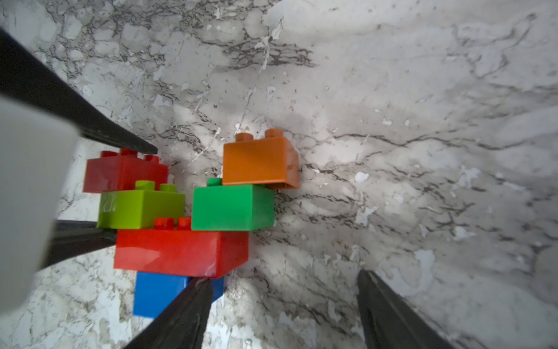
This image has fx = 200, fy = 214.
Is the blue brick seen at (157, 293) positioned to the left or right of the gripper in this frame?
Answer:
Left
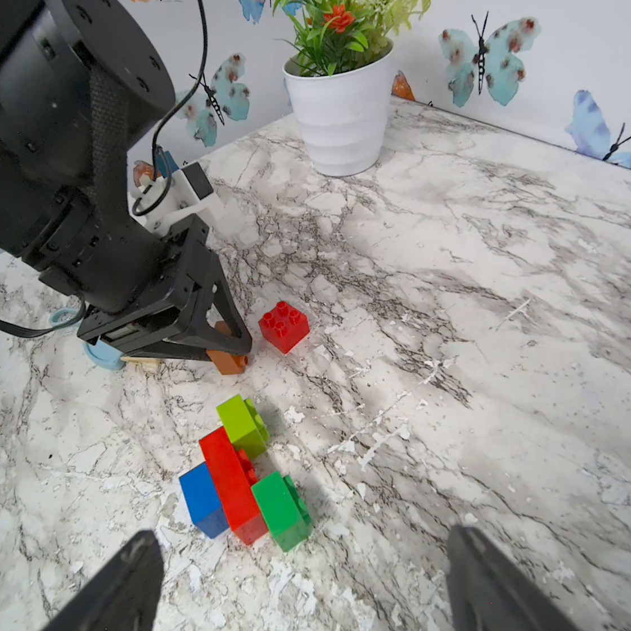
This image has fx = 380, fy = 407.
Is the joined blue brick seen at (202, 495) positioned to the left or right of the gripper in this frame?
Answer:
Left
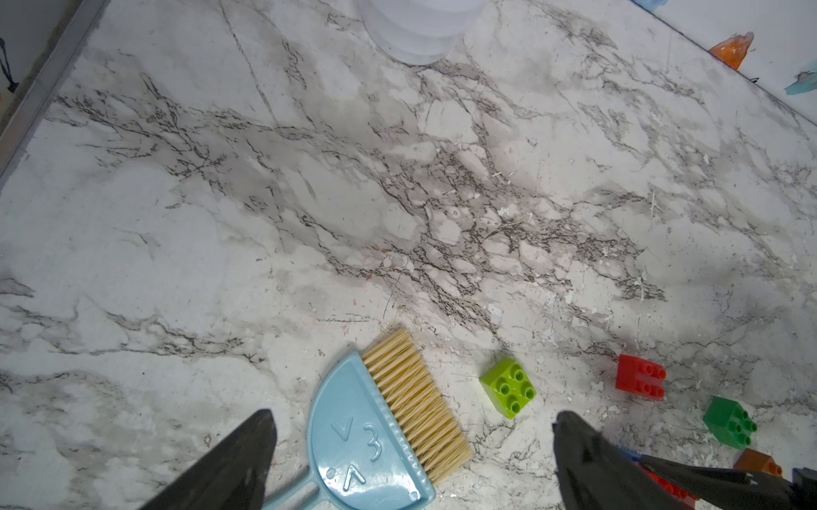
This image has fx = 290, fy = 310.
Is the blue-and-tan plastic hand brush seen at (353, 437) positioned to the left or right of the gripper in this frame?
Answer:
Left
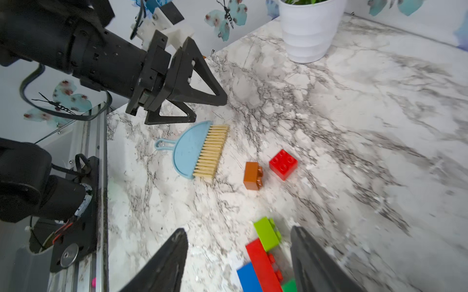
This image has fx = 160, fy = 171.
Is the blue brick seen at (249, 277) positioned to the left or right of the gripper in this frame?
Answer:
Right
